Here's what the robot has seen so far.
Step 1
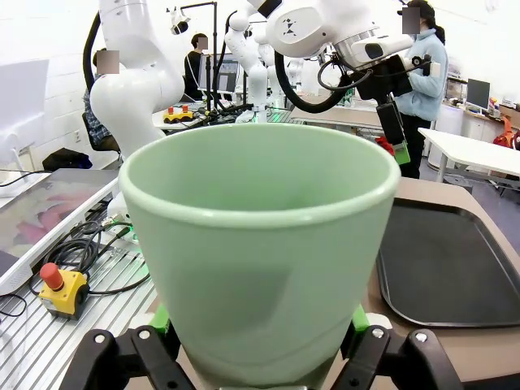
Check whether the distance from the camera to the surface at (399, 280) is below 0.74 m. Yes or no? Yes.
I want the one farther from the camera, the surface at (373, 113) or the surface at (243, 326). The surface at (373, 113) is more distant.
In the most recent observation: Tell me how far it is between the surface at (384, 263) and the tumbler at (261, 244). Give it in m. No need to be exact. approx 0.40 m
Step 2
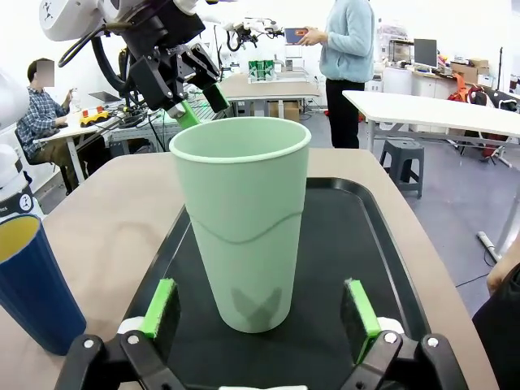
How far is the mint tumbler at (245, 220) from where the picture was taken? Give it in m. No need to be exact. About 0.16 m from the camera.
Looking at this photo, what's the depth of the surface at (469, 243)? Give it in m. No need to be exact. The surface at (469, 243) sits about 1.63 m away.
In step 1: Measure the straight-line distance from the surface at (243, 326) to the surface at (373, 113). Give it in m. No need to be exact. 1.93 m
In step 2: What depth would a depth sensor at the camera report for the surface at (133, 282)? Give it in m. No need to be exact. 0.29 m.
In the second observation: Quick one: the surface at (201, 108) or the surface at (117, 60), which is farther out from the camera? the surface at (117, 60)
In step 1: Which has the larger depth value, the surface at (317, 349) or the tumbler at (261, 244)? Probably the surface at (317, 349).
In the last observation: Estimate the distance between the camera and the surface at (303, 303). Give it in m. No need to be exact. I'd say 0.26 m.
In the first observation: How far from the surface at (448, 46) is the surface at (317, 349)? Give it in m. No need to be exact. I get 5.23 m.
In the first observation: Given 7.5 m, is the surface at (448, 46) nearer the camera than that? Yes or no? Yes.
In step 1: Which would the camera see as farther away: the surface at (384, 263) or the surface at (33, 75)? The surface at (33, 75), by depth.
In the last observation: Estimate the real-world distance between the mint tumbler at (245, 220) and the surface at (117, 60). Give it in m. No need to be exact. About 4.24 m.
